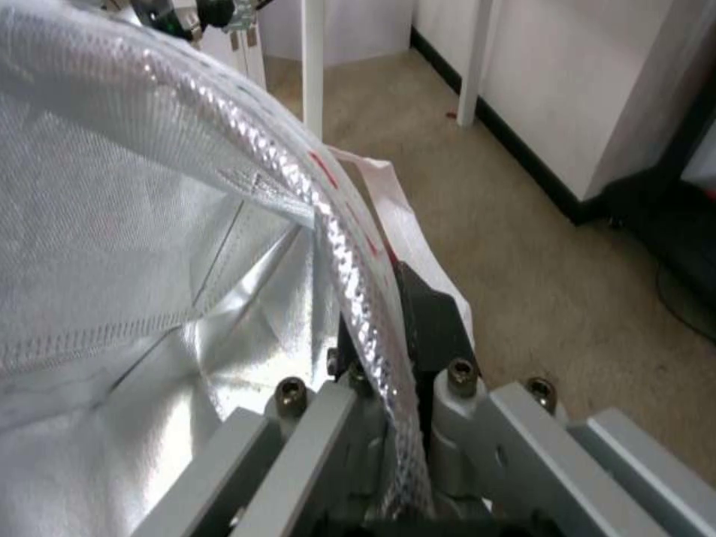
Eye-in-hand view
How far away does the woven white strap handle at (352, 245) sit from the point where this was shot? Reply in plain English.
Depth: 3.5 in.
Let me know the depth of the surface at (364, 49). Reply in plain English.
Estimated at 56.1 in.
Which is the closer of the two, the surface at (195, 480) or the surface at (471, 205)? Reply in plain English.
The surface at (195, 480), it seems.
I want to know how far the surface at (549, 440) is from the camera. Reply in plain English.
I'd estimate 2.8 in.
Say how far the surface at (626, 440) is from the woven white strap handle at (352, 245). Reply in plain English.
Estimated: 2.6 in.
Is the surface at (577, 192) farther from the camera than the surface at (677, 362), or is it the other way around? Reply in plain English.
That's the surface at (577, 192).
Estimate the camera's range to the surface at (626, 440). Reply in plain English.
That's 2.8 in.
